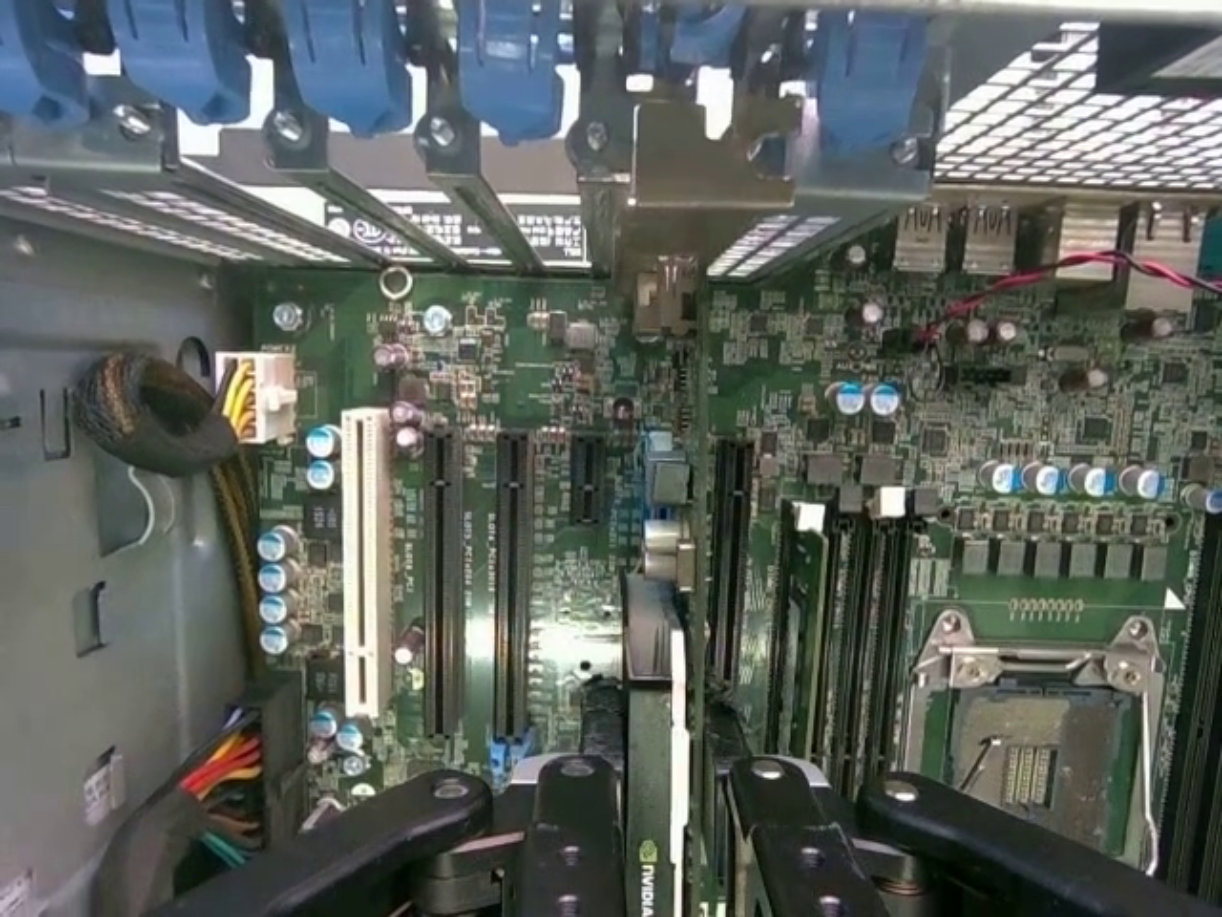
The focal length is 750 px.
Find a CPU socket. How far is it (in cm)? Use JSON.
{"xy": [1033, 744], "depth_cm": 22.3}
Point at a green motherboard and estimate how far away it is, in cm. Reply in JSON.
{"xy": [898, 518], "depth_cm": 20.6}
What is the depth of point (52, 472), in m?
0.147
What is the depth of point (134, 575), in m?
0.173
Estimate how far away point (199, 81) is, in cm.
8.7
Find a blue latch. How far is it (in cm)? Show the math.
Pixel: (518, 58)
Opposite edges: (458, 73), (556, 70)
Apparent size = √((556 - 458)² + (73 - 70)²) = 98 px
True size ≈ 1.1 cm
Depth = focal length × true size / apparent size = 750 × 1.1 / 98 = 8.4 cm
